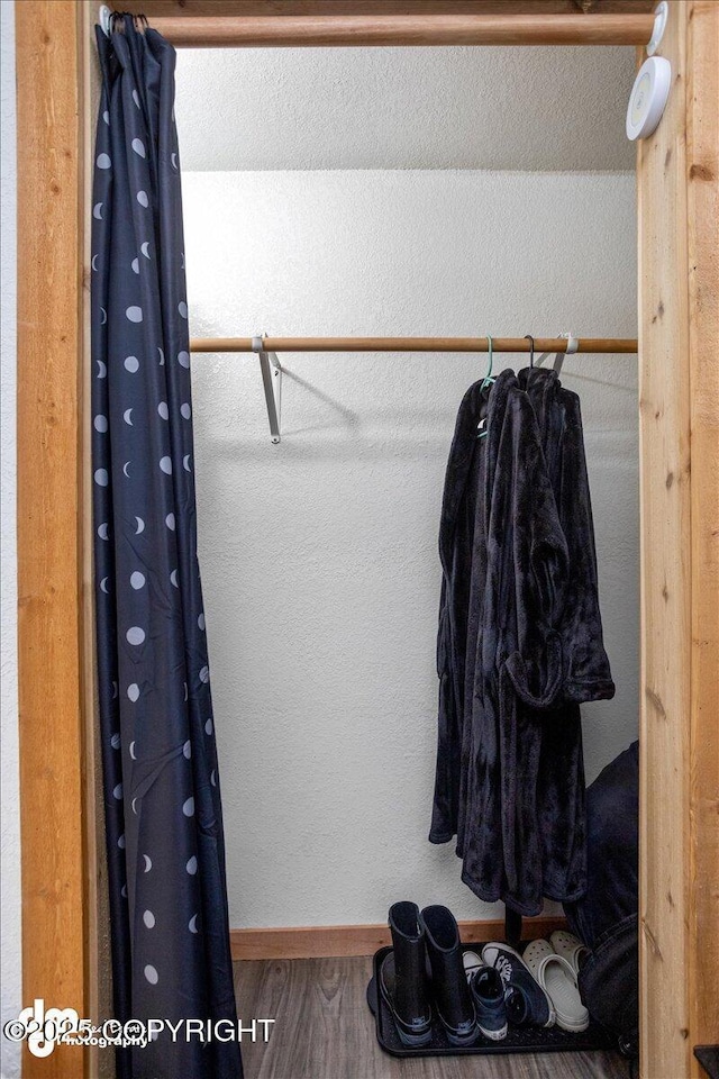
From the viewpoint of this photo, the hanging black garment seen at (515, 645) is 4.2 feet away.
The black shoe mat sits 4.6 feet from the camera.
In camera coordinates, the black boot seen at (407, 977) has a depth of 4.6 feet.
